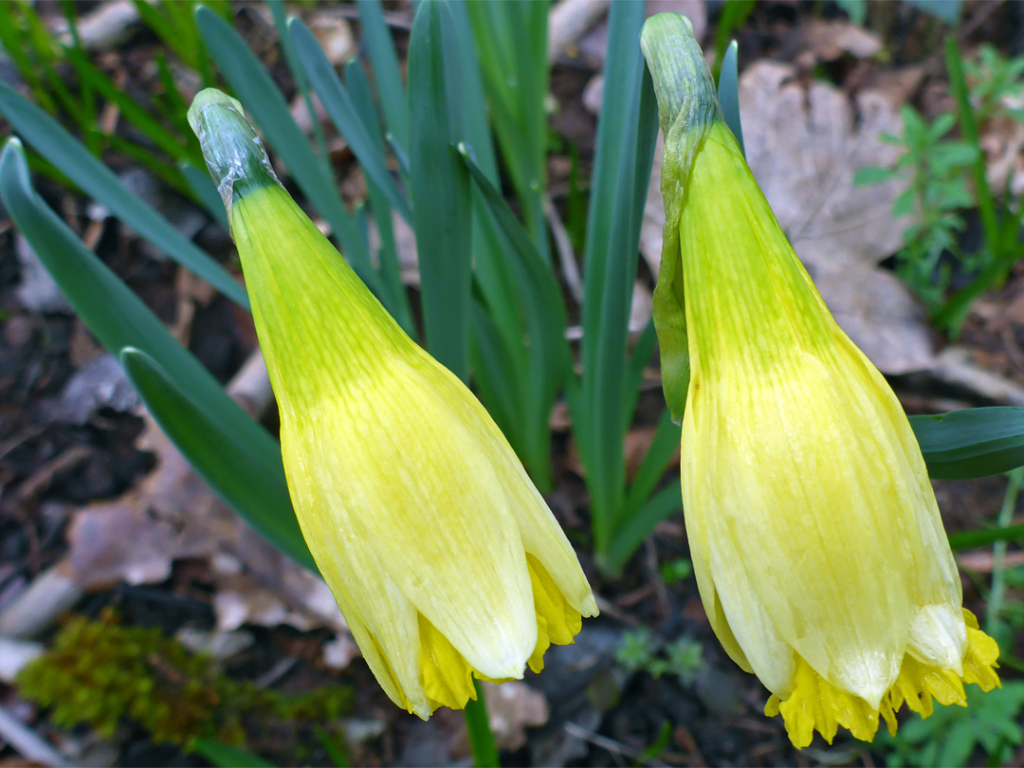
From the strap-shaped leaf located at <219, 456>, how far is the green tip of bud located at <229, 144>? -> That's roughly 3.6 cm.
Which of the two, the strap-shaped leaf located at <219, 456> or the green tip of bud located at <229, 144>, is further from the camera? -> The strap-shaped leaf sits farther back.
Depth-wise, how much farther is the dry brown leaf located at <826, 203> than pixel <773, 531>? -> 12.1 cm more distance.
How far from pixel <773, 531> is the dry brown leaf located at <826, 203>? -> Close to 13.8 cm.
Determine whether pixel <678, 570> is positioned farther from the camera than pixel <494, 474>. -> yes
does pixel <282, 530> sit further than 20 cm away from the lens -> no
